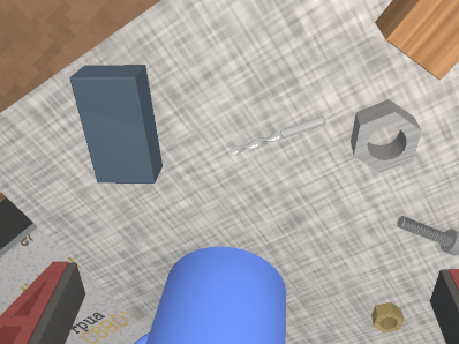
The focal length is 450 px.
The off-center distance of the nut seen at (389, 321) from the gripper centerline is 3.8 inches to the right.
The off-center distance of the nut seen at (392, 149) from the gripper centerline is 2.9 inches to the right.
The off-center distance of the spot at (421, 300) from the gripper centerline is 4.6 inches to the right.
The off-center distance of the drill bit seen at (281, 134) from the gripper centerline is 0.5 inches to the right.
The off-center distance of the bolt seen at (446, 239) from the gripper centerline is 4.6 inches to the right.
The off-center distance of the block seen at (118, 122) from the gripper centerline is 3.0 inches to the left.
